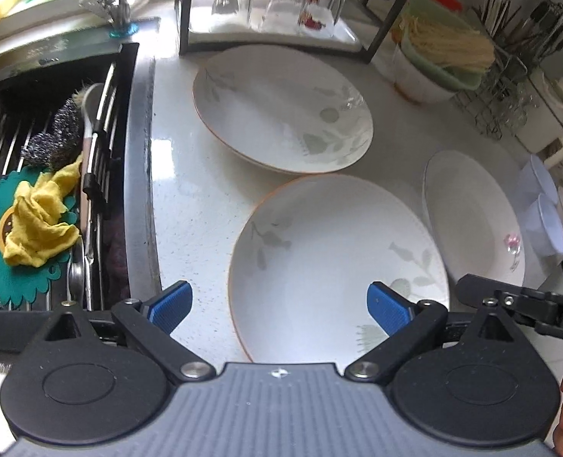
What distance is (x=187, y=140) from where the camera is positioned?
0.25 meters

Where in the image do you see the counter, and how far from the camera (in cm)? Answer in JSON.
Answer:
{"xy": [190, 207], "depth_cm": 22.7}

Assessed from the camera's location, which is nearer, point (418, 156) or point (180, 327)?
point (180, 327)

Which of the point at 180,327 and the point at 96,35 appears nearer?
the point at 180,327

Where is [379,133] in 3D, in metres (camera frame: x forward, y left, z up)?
(0.328, -0.121, 0.117)

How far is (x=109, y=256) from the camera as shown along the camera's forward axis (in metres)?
0.23

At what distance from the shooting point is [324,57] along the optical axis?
36.6cm

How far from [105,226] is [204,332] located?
0.475ft

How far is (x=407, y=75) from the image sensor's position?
336 millimetres

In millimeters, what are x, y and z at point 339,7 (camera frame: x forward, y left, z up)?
(340, -91, 340)

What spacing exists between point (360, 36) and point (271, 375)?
56.6 cm

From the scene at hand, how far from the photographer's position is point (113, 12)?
0.861 feet

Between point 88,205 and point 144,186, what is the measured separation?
2.77 inches

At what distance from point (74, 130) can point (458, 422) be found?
15.86 inches

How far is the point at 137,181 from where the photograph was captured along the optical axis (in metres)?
0.22

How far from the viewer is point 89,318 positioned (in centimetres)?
8.0

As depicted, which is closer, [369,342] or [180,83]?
[369,342]

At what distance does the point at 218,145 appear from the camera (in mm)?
257
